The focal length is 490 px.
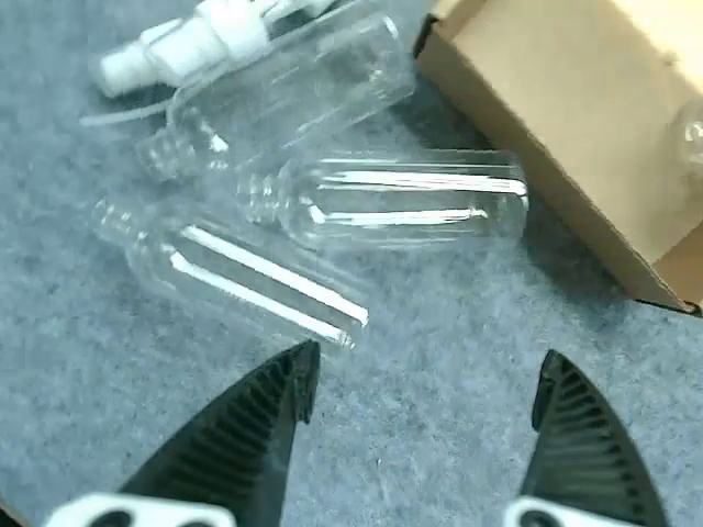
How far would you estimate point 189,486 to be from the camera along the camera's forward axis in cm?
7.7

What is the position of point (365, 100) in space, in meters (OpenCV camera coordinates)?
(0.001, -0.072, 0.218)

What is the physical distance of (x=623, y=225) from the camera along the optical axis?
0.746 feet

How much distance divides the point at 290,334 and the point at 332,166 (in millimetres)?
77

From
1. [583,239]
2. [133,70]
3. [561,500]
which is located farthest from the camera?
[583,239]

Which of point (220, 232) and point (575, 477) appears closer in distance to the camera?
point (575, 477)

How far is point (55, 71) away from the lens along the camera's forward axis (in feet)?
0.68

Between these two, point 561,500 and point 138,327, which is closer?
point 561,500

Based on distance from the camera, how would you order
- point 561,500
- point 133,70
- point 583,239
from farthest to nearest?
point 583,239
point 133,70
point 561,500

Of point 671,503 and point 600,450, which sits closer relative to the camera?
point 600,450

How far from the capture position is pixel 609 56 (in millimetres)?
225

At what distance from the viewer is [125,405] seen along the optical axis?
0.708 feet

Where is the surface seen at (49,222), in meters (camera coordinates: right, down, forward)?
(-0.132, -0.018, 0.210)

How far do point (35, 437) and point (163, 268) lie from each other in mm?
91

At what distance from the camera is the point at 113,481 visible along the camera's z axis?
0.22m

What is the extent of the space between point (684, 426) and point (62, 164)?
30.5cm

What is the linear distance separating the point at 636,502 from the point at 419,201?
0.16 meters

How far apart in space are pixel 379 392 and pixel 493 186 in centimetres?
10.6

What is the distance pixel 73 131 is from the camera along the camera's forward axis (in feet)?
0.69

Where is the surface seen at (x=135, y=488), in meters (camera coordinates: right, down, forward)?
(-0.033, 0.033, 0.073)

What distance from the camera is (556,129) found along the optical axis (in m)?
0.23

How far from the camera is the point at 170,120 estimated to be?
0.693ft

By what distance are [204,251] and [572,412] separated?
0.16 m
